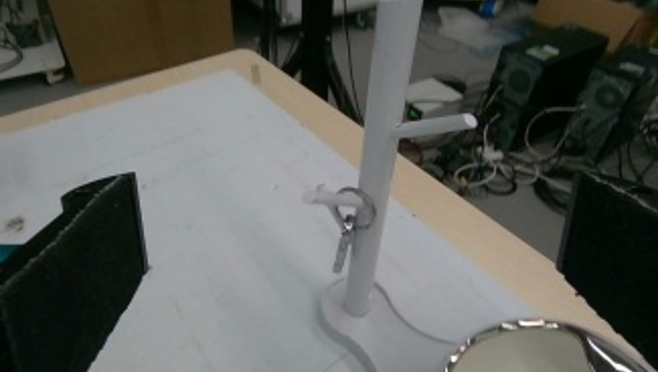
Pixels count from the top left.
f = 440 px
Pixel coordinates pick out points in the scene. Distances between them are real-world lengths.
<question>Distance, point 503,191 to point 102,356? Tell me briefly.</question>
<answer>I'd say 1.428 m.</answer>
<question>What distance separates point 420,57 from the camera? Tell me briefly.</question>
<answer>Somewhere near 2.111 m.</answer>
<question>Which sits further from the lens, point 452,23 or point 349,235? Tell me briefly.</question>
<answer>That's point 452,23.</answer>
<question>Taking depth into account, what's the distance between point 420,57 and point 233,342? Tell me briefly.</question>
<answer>Around 1.984 m, point to point.</answer>
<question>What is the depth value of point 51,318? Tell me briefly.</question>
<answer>It's 0.060 m away.</answer>
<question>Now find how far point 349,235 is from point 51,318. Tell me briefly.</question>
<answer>Looks like 0.241 m.</answer>
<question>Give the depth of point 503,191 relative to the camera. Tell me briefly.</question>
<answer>About 1.529 m.</answer>
